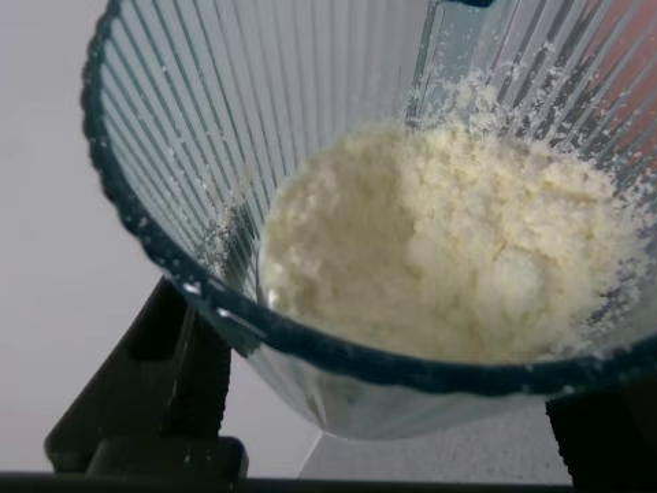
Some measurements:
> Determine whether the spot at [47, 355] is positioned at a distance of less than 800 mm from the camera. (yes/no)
yes
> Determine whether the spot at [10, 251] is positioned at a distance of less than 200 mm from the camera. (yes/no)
no
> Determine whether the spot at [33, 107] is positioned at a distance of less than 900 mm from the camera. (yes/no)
yes
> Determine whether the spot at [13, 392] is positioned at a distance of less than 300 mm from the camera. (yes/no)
no
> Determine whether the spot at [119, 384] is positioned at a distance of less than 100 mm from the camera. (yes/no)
yes
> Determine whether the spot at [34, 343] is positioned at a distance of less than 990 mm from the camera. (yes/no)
yes
